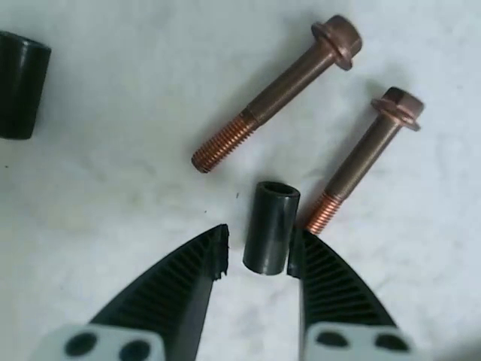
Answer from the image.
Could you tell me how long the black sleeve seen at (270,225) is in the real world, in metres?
0.038
